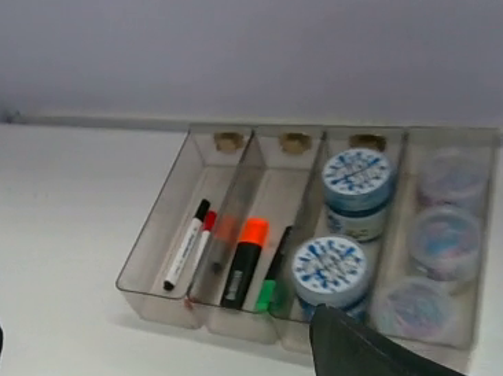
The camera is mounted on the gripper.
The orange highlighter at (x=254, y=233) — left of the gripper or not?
Nope.

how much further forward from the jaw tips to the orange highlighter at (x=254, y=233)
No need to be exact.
30 cm.

